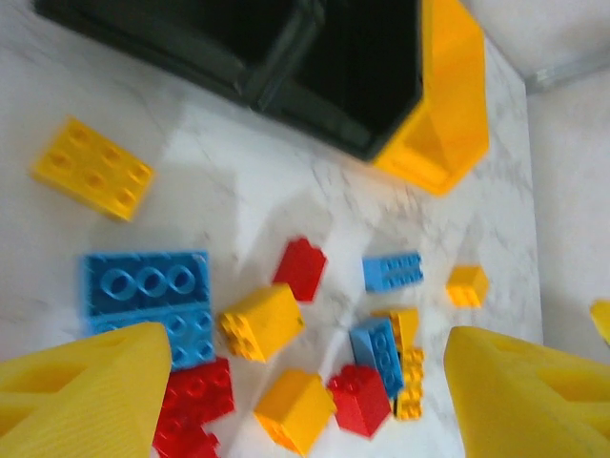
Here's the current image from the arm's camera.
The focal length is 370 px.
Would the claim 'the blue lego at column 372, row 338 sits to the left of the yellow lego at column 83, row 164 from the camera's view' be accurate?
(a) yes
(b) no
(b)
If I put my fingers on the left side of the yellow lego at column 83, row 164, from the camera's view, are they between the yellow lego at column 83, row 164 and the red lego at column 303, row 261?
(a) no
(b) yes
(a)
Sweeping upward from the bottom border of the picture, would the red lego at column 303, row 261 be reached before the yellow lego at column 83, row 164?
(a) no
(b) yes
(b)
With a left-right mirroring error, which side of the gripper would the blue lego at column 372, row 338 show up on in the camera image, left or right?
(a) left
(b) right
(a)
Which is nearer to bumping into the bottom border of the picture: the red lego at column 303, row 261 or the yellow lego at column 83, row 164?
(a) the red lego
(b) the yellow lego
(a)
